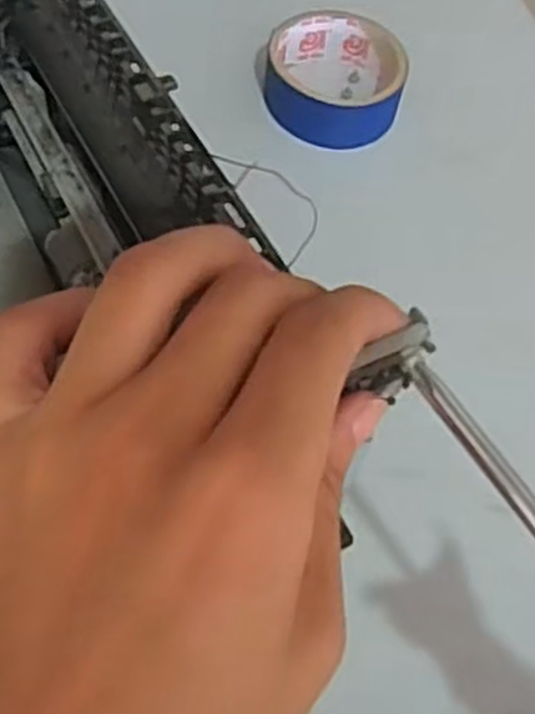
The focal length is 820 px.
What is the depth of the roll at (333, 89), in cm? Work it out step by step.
Edge pixels: (258, 75), (408, 75)
Actual size ~ 9.5 cm
Apparent size = 408 - 258 = 150 px
Distance from the camera = focal length * actual size / apparent size = 820 * 9.5 / 150 = 51.9 cm
